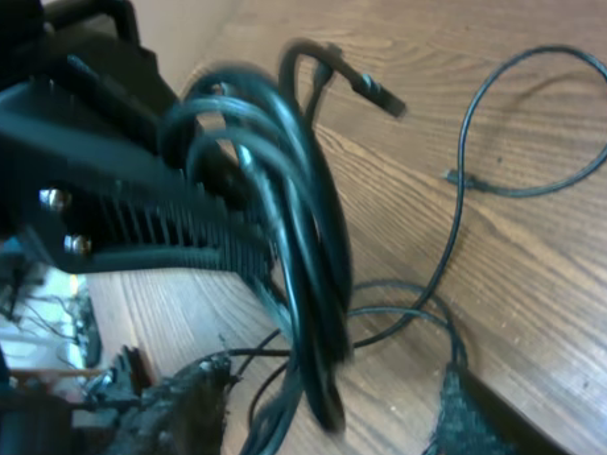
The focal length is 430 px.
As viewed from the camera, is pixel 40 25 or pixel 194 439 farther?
pixel 40 25

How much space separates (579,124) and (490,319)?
15.7 centimetres

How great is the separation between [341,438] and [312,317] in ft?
0.900

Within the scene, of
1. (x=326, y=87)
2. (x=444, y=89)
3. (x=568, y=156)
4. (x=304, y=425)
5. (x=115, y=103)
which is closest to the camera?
(x=115, y=103)

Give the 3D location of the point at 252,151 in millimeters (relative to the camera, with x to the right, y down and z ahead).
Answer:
(-10, -16, 91)

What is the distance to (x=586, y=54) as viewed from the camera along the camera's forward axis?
309 millimetres

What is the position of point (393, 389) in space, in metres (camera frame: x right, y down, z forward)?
(0.067, 0.120, 0.313)

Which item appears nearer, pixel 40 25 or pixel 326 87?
pixel 40 25

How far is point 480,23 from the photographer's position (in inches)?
15.61

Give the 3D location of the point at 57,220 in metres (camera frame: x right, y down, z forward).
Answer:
(-0.069, -0.002, 0.125)

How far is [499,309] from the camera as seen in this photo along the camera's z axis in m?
0.284

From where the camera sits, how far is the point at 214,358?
0.444 meters

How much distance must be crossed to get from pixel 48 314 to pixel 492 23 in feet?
10.500

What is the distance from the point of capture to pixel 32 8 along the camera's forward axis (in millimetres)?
131

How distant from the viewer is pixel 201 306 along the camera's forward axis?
51.2cm

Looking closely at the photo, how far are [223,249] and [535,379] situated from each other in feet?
0.748

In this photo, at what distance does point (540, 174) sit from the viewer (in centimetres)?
30.0

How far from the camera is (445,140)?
1.216 feet

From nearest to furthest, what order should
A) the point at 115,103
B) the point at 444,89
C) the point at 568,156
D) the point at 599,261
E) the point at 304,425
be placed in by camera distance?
1. the point at 115,103
2. the point at 599,261
3. the point at 568,156
4. the point at 304,425
5. the point at 444,89

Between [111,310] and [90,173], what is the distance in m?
0.608

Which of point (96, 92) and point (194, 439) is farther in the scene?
point (96, 92)

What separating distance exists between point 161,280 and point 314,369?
0.535 m

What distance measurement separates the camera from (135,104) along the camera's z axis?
12.2cm
